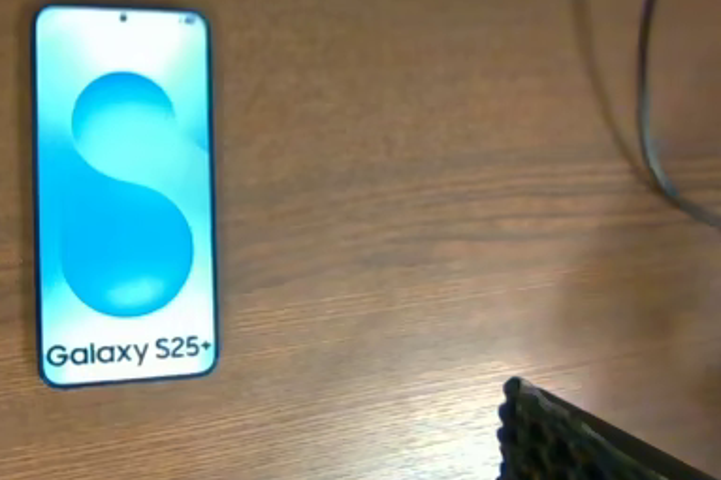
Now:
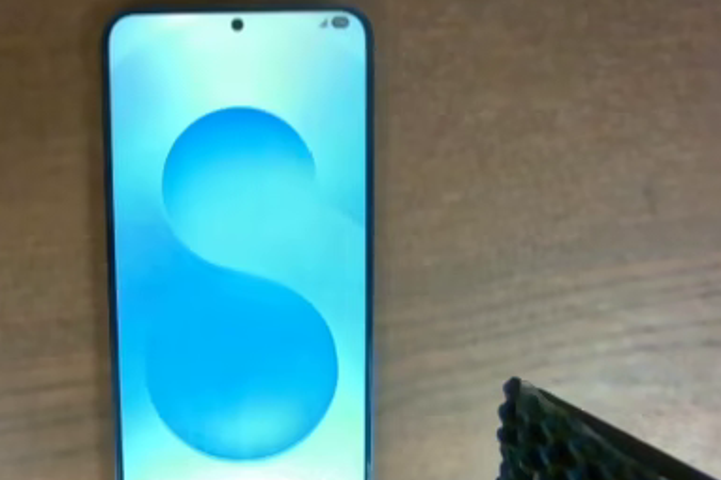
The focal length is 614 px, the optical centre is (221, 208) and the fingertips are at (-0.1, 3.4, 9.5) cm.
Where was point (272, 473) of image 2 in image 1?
[149, 325]
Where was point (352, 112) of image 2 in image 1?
[199, 78]
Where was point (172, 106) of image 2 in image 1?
[79, 69]
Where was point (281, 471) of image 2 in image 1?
[155, 324]
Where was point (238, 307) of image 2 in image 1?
[125, 208]
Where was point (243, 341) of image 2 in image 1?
[129, 232]
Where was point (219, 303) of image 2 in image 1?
[112, 204]
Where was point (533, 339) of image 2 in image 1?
[324, 234]
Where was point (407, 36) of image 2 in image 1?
[233, 35]
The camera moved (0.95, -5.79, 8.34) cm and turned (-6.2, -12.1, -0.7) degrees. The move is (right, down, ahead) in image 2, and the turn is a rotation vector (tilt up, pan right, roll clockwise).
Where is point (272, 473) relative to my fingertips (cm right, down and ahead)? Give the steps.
Match in image 1: (149, 325)
Lens distortion: small
Without the rotation = (149, 325) rotated by (6.2, 12.1, 0.7) degrees = (278, 257)
Shift in y = 257 - 473 = -216 px
Pixels from centre = 257 - 208 = 49 px
Depth = (focal length × move down - pixels from centre × move ahead) / shift = (614 × (-5.79) - 49 × 8.34) / (-216) = (-3555.06 - 408.66) / (-216) = -3963.72 / (-216) = 18.4 cm
Right of the camera = (x - centre x) × depth / focal length = (272 - 221) × 18.4 / 614 = 1.5 cm
Down from the camera = (y - centre y) × depth / focal length = (473 - 208) × 18.4 / 614 = 7.9 cm
Offset = (right, down, depth) - fingertips = (1.5, 7.9, 18.4) - (-0.1, 3.4, 9.5) = (1.6, 4.5, 8.9) cm
Between the fingers? no
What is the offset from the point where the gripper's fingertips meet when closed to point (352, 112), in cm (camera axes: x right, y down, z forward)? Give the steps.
Match in image 1: (199, 78)
Lens distortion: small
Without the rotation = (199, 78) rotated by (6.2, 12.1, 0.7) degrees = (333, 4)
Shift in y = 4 - 112 = -108 px
Pixels from centre = 4 - 208 = -204 px
Depth = (focal length × move down - pixels from centre × move ahead) / shift = (614 × (-5.79) - (-204) × 8.34) / (-108) = (-3555.06 - (-1701.36)) / (-108) = -1853.7 / (-108) = 17.2 cm
Right of the camera = (x - centre x) × depth / focal length = (352 - 221) × 17.2 / 614 = 3.7 cm
Down from the camera = (y - centre y) × depth / focal length = (112 - 208) × 17.2 / 614 = -2.7 cm
Offset = (right, down, depth) - fingertips = (3.7, -2.7, 17.2) - (-0.1, 3.4, 9.5) = (3.8, -6.1, 7.7) cm
Between the fingers? no
